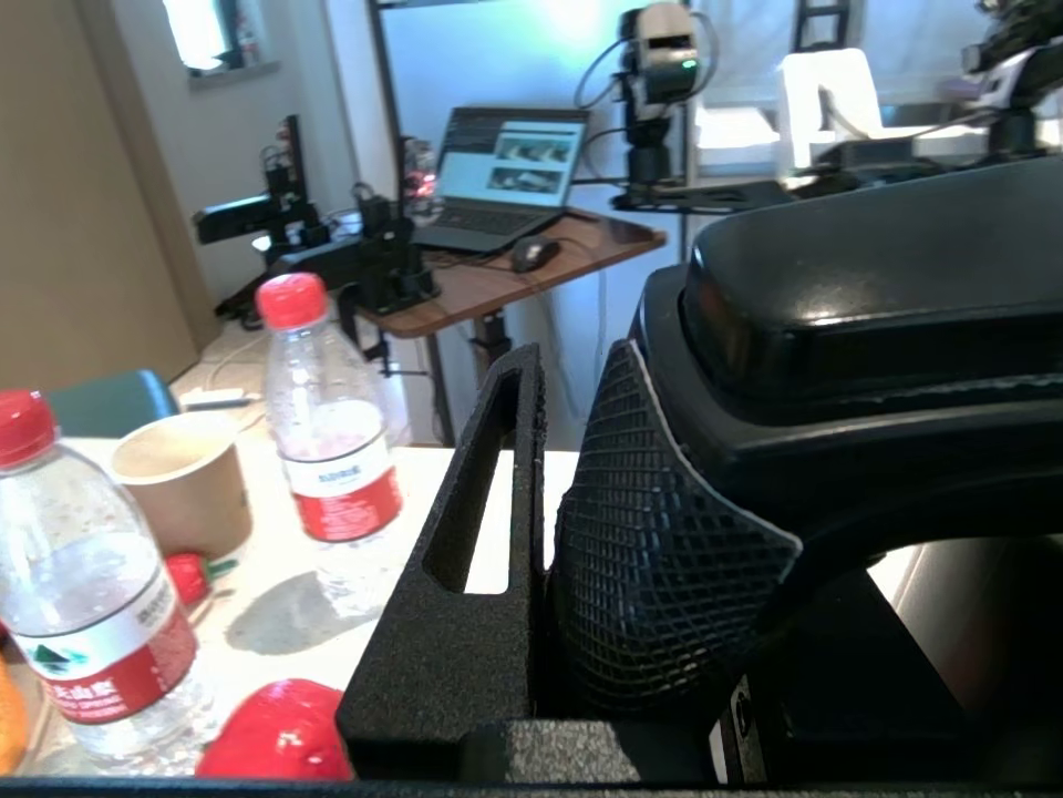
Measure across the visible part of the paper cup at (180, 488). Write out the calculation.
Real size ≈ 9.6 cm
Edges: (168, 418), (191, 552)
Size in pixels = √((191 - 168)² + (552 - 418)²) = 136 px
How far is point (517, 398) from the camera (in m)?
0.12
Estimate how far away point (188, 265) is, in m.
2.76
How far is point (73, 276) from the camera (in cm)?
221.9
